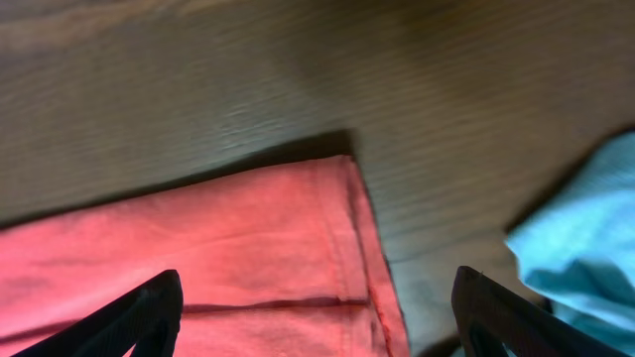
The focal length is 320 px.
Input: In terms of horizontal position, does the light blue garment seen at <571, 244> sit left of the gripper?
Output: no
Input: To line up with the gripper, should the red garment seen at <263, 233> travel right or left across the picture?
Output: right
